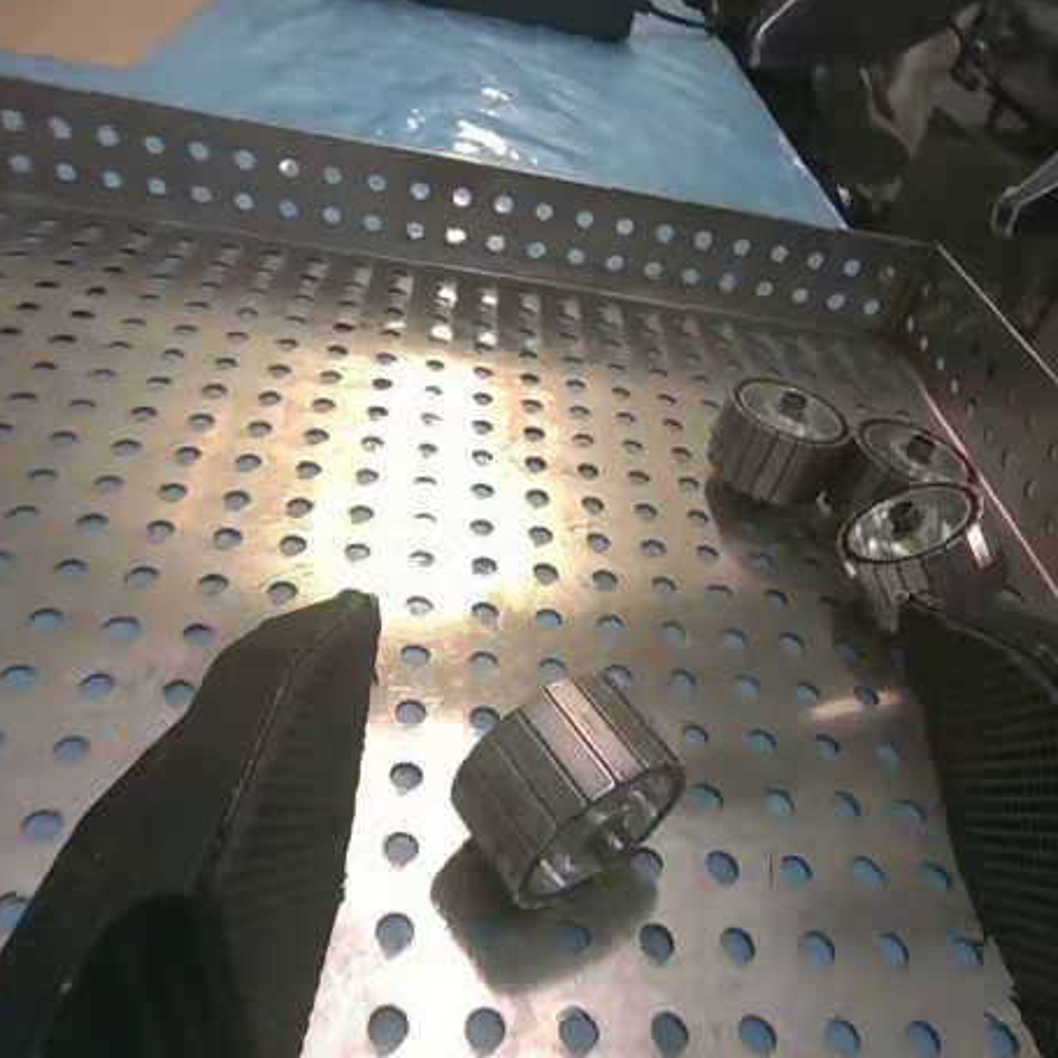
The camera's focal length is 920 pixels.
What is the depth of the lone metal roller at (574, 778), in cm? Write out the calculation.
Actual size ≈ 3.5 cm
Opposite edges: (483, 852), (646, 721)
Size in pixels = √((646 − 483)² + (852 − 721)²) = 209 px
Depth = focal length × actual size ÷ size in pixels = 920 × 3.5 ÷ 209 = 15.4 cm
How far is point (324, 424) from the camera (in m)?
0.249
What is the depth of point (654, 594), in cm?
22.2
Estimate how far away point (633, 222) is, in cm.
33.5
